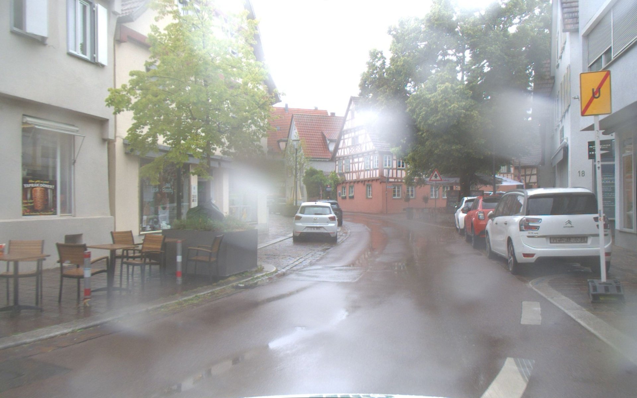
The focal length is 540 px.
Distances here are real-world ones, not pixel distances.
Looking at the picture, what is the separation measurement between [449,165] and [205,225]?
2490 centimetres

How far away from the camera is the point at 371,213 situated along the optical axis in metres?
46.5

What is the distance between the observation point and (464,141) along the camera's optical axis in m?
26.3

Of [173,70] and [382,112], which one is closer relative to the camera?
[173,70]

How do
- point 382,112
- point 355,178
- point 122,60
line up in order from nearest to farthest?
point 122,60 → point 382,112 → point 355,178

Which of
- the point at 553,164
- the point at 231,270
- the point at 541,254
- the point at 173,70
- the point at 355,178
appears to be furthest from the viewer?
the point at 355,178

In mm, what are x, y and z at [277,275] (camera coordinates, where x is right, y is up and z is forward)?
(-1007, -1663, 11672)

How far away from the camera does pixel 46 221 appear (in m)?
11.4

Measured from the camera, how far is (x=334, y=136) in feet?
215

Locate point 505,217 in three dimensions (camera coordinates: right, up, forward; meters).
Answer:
(3.94, -0.44, 11.60)

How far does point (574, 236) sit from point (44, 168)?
1201 cm

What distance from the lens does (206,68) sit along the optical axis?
10613 millimetres

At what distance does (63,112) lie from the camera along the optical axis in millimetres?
12074

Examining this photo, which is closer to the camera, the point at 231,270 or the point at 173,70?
the point at 231,270

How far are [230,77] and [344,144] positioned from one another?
144 feet

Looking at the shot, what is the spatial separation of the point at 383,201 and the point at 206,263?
38900mm

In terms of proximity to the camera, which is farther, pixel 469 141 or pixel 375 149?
pixel 375 149

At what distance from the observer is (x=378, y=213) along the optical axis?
46.3 metres

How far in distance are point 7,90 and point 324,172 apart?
52.3m

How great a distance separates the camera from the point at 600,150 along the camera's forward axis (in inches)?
637

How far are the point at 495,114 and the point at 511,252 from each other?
52.2 feet

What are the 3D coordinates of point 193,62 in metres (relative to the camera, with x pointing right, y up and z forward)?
(-2.70, 2.64, 11.12)

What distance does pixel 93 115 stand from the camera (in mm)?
12974
